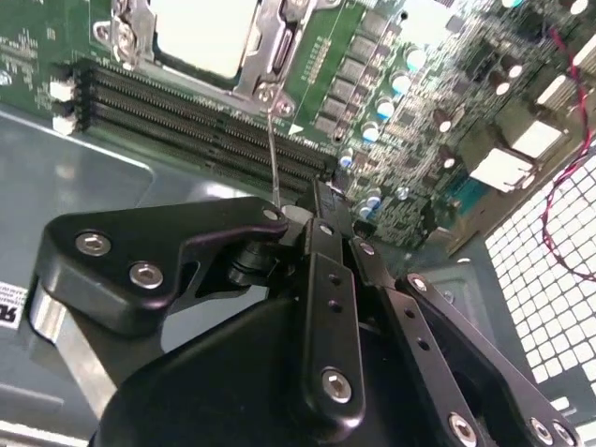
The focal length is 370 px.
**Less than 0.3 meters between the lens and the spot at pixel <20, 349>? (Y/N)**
Y

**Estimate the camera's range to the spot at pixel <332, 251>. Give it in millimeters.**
109

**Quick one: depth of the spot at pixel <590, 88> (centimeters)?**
15.6

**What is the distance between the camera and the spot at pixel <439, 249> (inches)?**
8.8

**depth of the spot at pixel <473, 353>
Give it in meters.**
0.096

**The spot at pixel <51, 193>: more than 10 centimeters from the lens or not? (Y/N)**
Y

